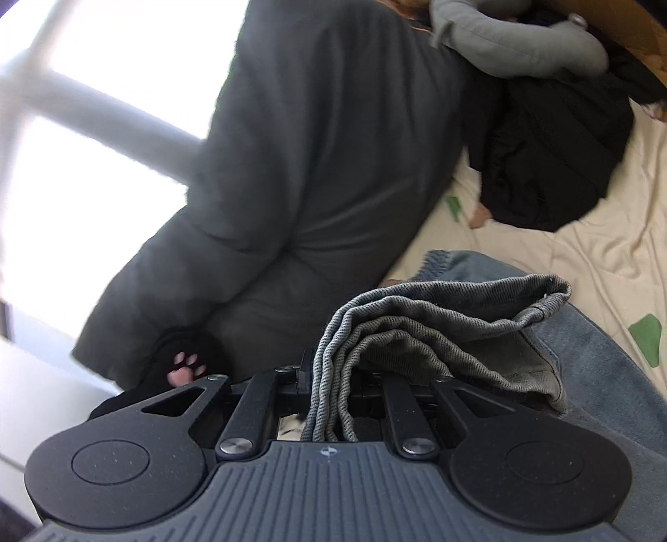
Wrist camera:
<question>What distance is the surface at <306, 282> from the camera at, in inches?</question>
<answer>22.2 inches</answer>
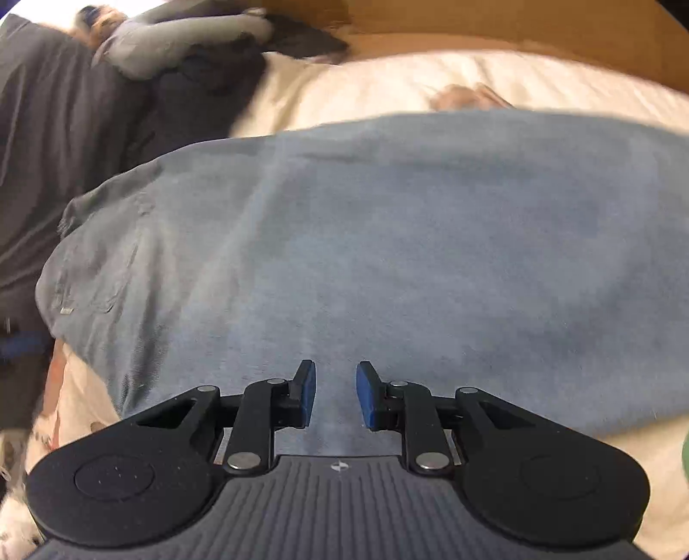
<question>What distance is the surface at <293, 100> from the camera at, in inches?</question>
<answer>13.1 inches</answer>
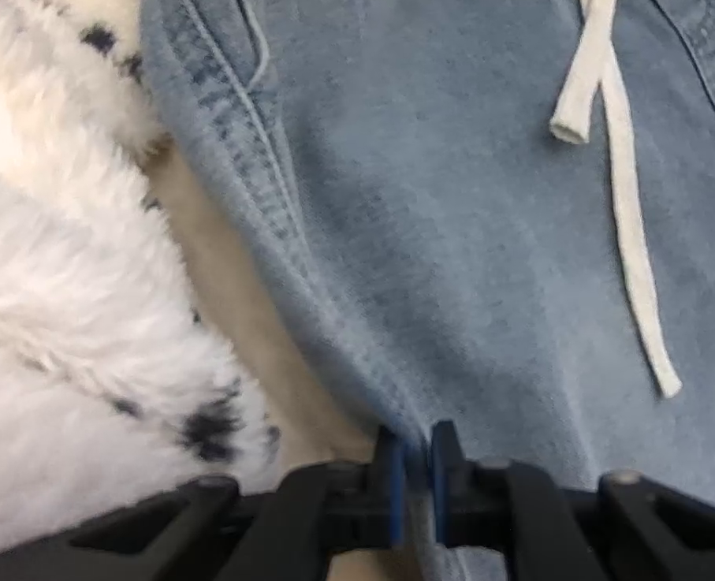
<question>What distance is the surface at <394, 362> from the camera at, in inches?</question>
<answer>6.3 inches</answer>
